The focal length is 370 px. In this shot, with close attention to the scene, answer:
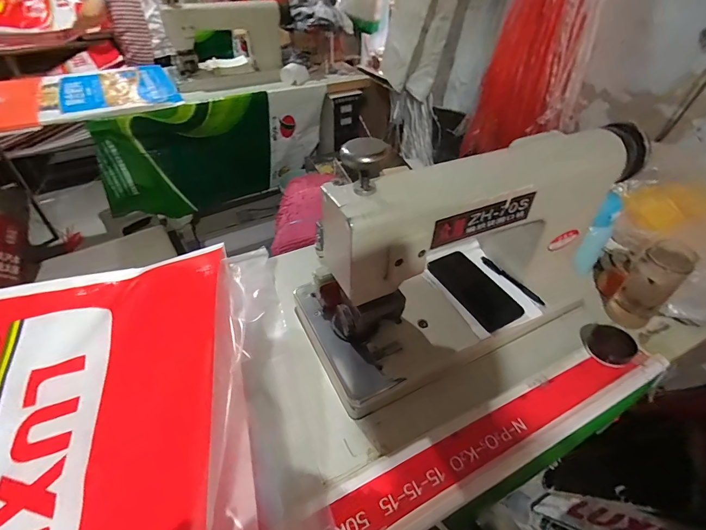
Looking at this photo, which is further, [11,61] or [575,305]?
[11,61]

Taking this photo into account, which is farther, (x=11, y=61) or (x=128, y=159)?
(x=11, y=61)

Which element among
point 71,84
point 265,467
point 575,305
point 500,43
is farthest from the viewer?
point 71,84

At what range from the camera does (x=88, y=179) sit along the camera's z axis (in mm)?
2156

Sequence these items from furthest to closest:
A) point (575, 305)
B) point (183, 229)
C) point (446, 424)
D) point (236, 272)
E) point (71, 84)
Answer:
point (183, 229) > point (71, 84) > point (575, 305) > point (236, 272) > point (446, 424)

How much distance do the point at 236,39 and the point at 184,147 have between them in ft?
4.375

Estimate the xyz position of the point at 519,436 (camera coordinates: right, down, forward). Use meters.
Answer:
(0.229, 0.235, 0.506)

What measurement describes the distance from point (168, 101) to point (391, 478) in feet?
4.654

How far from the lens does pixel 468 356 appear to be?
0.553m

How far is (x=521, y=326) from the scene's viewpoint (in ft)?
1.921

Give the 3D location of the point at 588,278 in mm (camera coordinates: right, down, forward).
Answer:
(452, 26, 706)

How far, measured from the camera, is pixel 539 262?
2.056 ft

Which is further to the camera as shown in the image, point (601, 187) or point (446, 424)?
point (601, 187)

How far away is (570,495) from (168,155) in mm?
1789

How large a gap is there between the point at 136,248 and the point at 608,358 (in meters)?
1.516

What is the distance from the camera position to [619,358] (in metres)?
0.570

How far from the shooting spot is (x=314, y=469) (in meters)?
0.474

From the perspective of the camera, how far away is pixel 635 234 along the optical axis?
2.302 feet

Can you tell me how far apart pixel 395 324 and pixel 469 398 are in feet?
0.499

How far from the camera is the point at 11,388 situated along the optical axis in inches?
18.72

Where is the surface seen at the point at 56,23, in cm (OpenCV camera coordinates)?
(-158.7, -129.4, 196.8)

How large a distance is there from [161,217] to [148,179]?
0.227 metres

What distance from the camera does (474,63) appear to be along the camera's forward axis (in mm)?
1217
